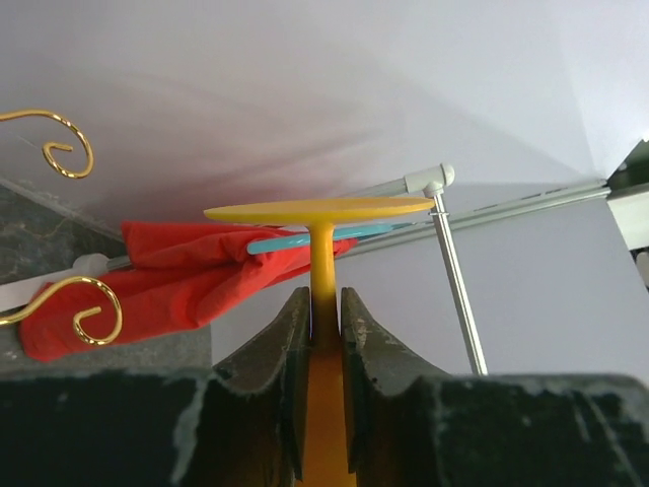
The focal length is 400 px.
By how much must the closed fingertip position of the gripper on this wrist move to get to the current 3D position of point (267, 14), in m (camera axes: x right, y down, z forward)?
(-0.056, -0.230, 0.213)

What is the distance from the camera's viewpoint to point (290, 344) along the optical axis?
9.1 centimetres

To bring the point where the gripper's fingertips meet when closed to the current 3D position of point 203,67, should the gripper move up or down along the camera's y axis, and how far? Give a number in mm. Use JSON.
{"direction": "up", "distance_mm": 198}

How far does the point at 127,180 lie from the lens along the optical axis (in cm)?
54.7

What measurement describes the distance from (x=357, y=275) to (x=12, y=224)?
649 mm

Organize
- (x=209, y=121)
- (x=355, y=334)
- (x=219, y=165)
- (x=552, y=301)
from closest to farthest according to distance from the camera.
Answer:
(x=355, y=334) < (x=209, y=121) < (x=219, y=165) < (x=552, y=301)

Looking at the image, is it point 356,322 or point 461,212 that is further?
point 461,212

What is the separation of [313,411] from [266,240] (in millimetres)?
274

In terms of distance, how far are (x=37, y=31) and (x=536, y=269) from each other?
3.007ft

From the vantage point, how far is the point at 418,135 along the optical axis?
1.879 feet

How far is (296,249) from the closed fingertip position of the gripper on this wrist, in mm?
271

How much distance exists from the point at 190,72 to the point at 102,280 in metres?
0.28

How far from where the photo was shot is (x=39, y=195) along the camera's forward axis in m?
0.54

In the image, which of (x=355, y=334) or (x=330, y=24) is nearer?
(x=355, y=334)

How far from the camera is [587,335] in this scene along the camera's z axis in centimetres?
81.0

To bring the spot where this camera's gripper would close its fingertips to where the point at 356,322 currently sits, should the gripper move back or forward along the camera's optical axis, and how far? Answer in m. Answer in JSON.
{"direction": "back", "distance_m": 0.044}

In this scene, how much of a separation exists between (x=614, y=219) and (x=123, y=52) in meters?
0.97

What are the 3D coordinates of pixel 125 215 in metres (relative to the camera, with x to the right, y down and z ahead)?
(-0.331, -0.044, 0.632)

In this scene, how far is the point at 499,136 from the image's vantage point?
0.62 m

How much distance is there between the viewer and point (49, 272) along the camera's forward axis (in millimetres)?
542

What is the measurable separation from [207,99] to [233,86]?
35 mm

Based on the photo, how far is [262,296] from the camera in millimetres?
978

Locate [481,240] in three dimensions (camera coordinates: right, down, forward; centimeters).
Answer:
(34.4, -0.4, 90.5)

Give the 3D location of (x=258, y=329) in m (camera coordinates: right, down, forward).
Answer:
(-0.175, 0.207, 0.950)

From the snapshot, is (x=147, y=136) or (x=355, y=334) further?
(x=147, y=136)

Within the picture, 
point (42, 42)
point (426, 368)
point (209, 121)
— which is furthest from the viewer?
point (209, 121)

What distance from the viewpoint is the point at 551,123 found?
61.0 centimetres
